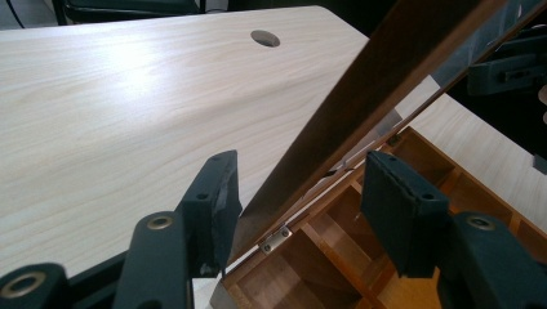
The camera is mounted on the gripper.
How far away from the viewer does the surface at (x=210, y=282) sit?
I'd estimate 7.9 inches.
How far away from the viewer does the surface at (x=209, y=241) sit?
I'd estimate 3.0 inches.
How far away from the viewer does the surface at (x=212, y=222) sit?
I'd estimate 2.9 inches.
How far away from the viewer does the surface at (x=149, y=210) sit?
I'd estimate 8.6 inches.
How far away from the viewer does the surface at (x=223, y=32) sit?
I'd estimate 16.7 inches.
How far away from the viewer does the surface at (x=399, y=259) sit?
I'd estimate 3.1 inches.
The surface at (x=150, y=107) is how far from the camera?
11.3 inches, roughly.
How far is the surface at (x=210, y=282) from the surface at (x=209, y=241)?
Just about 5.7 inches.
